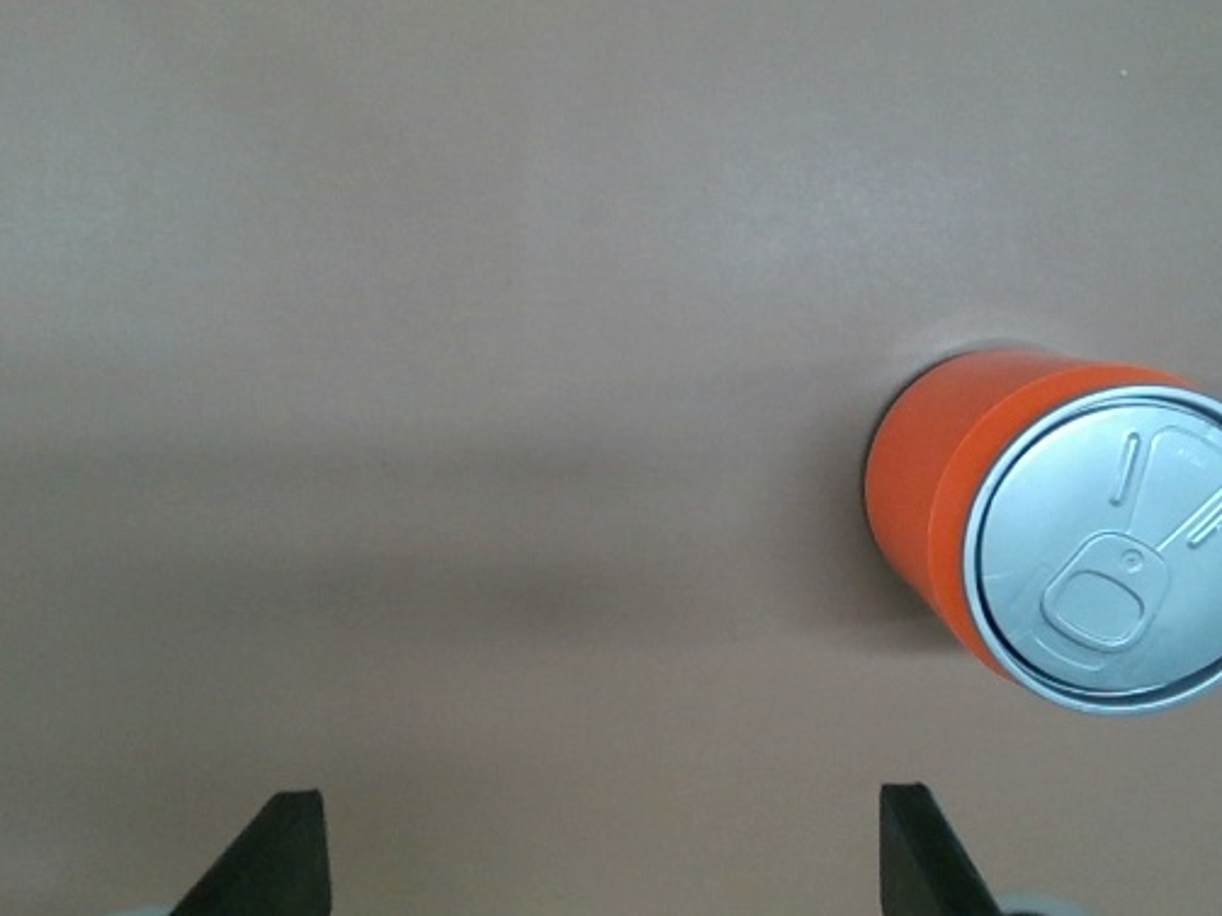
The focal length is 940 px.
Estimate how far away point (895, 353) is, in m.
0.635
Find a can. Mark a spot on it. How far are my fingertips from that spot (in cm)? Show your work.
Where the fingertips would meet: at (605, 800), depth ≈ 16.4 cm
Can: at (1094, 521), depth ≈ 44.4 cm
Ahead = object depth − fingertip depth = 44.4 − 16.4 = 28.0 cm
Right of the fingertips ≈ 21.4 cm
Down from the fingertips ≈ -3.0 cm
Straight-line distance = √(ahead² + right² + down²) = √(28.0² + 21.4² + (-3.0)²) = 35.4 cm
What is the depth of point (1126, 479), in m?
0.440
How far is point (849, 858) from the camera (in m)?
0.703
